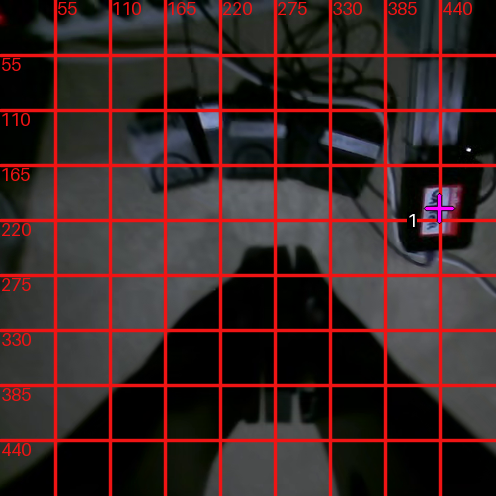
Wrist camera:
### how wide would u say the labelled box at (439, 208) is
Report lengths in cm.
10.5 cm

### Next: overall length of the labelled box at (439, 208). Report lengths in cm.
15.3 cm

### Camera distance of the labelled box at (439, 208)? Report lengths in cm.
58.5 cm

